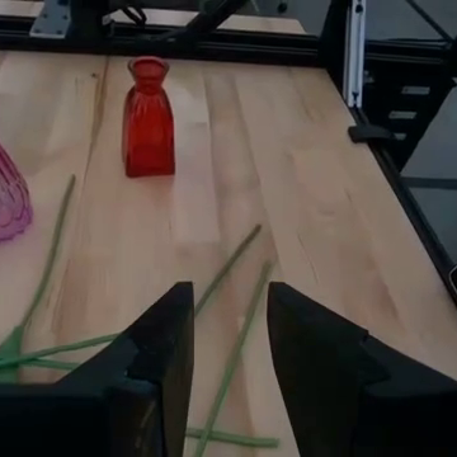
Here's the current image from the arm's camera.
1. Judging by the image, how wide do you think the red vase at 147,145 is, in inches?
1.8
